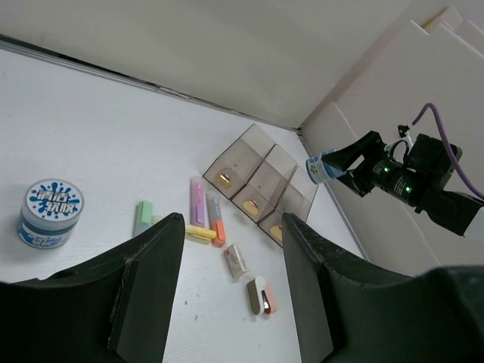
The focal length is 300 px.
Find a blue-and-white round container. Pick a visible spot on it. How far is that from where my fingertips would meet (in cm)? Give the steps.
Where the fingertips would meet: pixel (232, 218), depth ≈ 14.9 cm
Blue-and-white round container: pixel (53, 204), depth ≈ 35.0 cm
Ahead = object depth − fingertip depth = 35.0 − 14.9 = 20.1 cm
Right of the fingertips ≈ -22.2 cm
Down from the fingertips ≈ 0.6 cm
Total distance = √(ahead² + right² + down²) = √(20.1² + (-22.2)² + 0.6²) = 30.0 cm
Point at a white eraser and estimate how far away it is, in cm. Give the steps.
Location: (236, 261)
Edge pixels: (229, 246), (241, 275)
Size in the image = √((241 − 229)² + (275 − 246)²) = 31 px
True size ≈ 5.5 cm
Distance from the camera = focal length × true size / size in the image = 300 × 5.5 / 31 = 53.2 cm
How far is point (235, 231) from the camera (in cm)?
59.5
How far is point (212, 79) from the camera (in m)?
0.800
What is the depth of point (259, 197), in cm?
61.2
